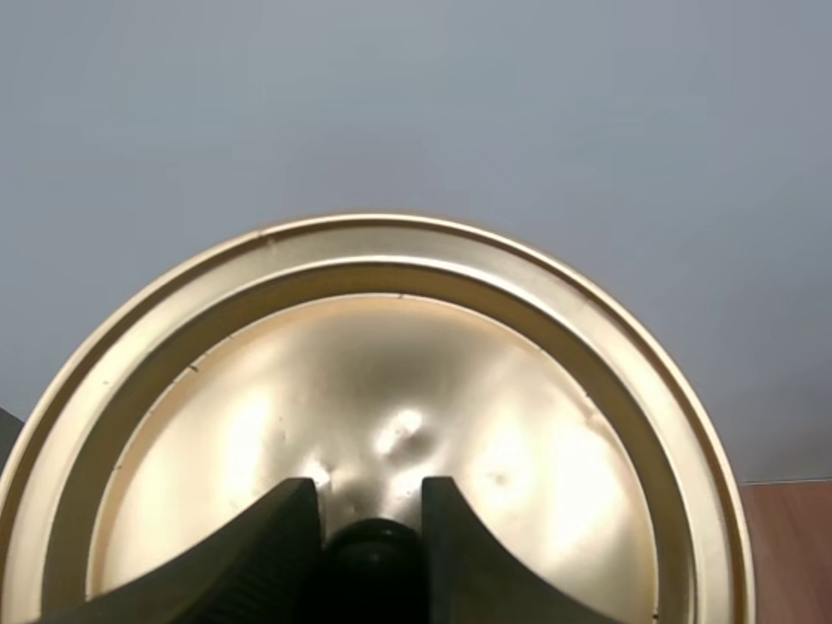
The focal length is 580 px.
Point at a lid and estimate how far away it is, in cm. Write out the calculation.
Pixel: (364, 355)
Edges: (34, 411), (731, 479)
Size in pixels = sqrt((731 - 34)**2 + (479 - 411)**2) = 700 px
True size ~ 16.0 cm
Depth = focal length * true size / size in pixels = 580 * 16.0 / 700 = 13.3 cm
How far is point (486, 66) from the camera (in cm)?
23.9
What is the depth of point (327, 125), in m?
0.263
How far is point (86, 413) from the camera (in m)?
0.137
